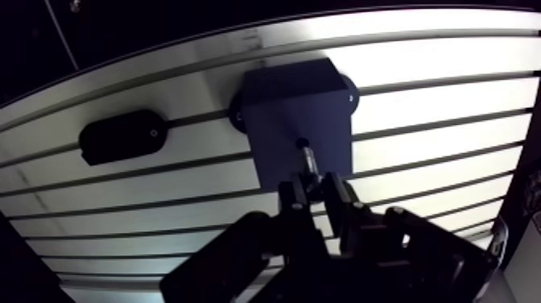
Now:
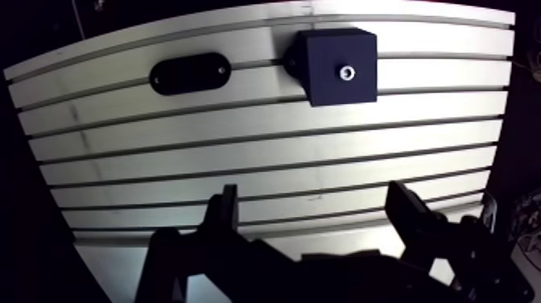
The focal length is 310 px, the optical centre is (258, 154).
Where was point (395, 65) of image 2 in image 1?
[388, 100]
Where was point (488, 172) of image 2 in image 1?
[501, 201]
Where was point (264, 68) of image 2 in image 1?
[208, 123]
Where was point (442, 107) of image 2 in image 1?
[447, 143]
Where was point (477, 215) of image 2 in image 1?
[485, 245]
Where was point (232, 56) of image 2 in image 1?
[166, 111]
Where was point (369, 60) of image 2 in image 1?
[339, 121]
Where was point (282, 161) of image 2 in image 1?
hidden
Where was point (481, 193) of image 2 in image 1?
[491, 222]
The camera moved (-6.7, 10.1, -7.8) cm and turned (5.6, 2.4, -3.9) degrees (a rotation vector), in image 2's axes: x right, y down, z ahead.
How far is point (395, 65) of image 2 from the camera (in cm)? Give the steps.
Same point in image 1: (388, 100)
Lens distortion: too large to triangulate
Depth by eye ≈ 36.4 cm
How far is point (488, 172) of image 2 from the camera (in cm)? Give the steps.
Same point in image 1: (501, 201)
Lens distortion: too large to triangulate
Depth by eye ≈ 44.6 cm
